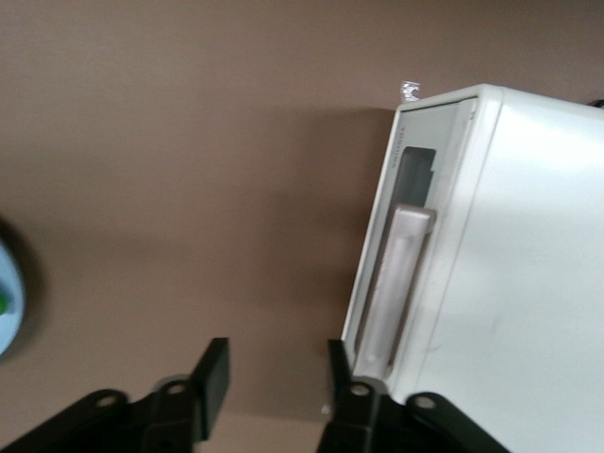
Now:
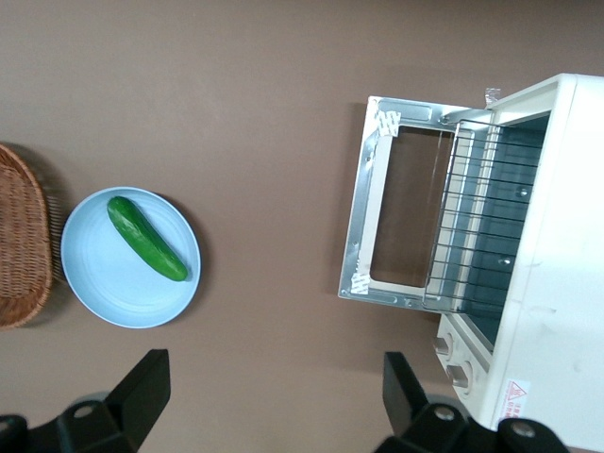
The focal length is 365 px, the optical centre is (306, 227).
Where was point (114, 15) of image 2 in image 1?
out of view
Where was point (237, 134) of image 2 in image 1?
[70, 118]
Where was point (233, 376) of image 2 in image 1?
hidden
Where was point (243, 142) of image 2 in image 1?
[79, 131]
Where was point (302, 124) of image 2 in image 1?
[163, 110]
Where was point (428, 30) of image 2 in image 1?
out of view
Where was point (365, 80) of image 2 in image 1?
[249, 56]
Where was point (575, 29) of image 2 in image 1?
[510, 15]
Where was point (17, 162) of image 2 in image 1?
out of view
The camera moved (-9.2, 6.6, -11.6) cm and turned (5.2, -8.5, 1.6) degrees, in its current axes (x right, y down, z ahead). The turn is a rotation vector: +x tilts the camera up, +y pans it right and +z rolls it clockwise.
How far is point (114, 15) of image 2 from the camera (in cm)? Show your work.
Same point in image 1: out of view, so can't triangulate
Depth by eye: about 53.0 cm
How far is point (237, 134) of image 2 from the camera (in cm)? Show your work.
Same point in image 1: (70, 118)
Lens distortion: small
Without the rotation = (70, 118) rotated by (-5.2, 8.5, -1.6) degrees = (142, 165)
Parallax in x = 142 - 237 = -95 px
Pixels from centre = 142 - 306 = -164 px
Depth = (focal length * move right - pixels from centre * move ahead) / parallax = (365 * (-9.2) - (-164) * (-11.6)) / (-95) = (-3358 - 1902.4) / (-95) = -5260.4 / (-95) = 55.4 cm
